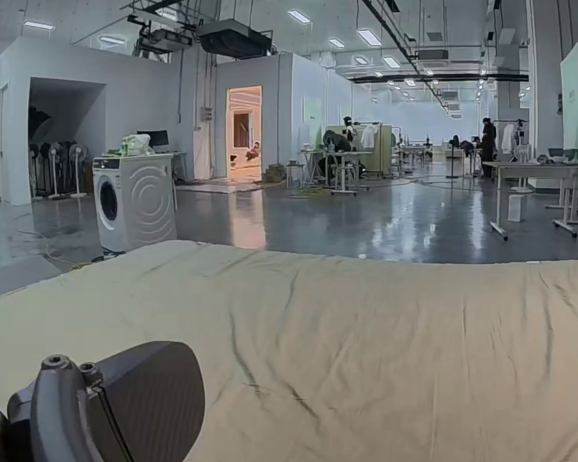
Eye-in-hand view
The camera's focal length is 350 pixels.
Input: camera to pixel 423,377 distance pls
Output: Looks like 58.5cm.
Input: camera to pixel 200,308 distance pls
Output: Looks like 95.7cm.
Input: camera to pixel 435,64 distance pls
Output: Looks like 700.4cm.
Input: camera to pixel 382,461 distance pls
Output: Looks like 42.0cm.
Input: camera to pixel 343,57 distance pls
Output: Looks like 784.7cm.
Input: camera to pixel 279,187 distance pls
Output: Looks like 729.1cm.
